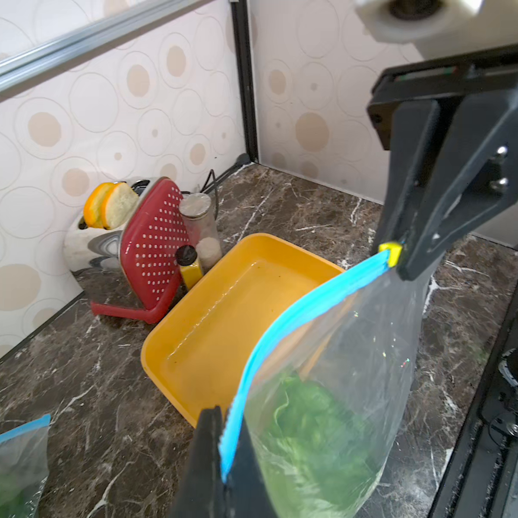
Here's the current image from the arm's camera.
[INFO] the yellow slider at column 391, row 246 offset left or right of the fingertips: Right 3.4 inches.
[INFO] remaining stroke from the fingertips to the yellow slider at column 391, row 246: 2.8 inches.
